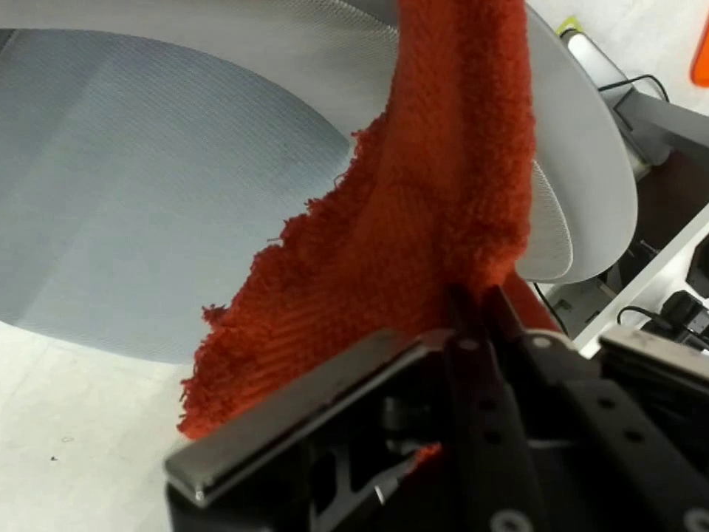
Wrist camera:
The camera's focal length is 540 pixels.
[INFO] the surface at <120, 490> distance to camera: 1.586 m
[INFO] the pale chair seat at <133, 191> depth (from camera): 0.693 m
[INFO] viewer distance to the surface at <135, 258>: 0.739 m
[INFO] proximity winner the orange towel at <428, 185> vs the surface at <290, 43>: The orange towel at <428, 185>
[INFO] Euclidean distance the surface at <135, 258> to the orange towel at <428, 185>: 0.646 m
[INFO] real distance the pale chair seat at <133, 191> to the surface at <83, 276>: 0.138 m
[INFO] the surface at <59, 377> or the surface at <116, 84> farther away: The surface at <59, 377>
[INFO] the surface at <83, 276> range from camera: 0.731 m
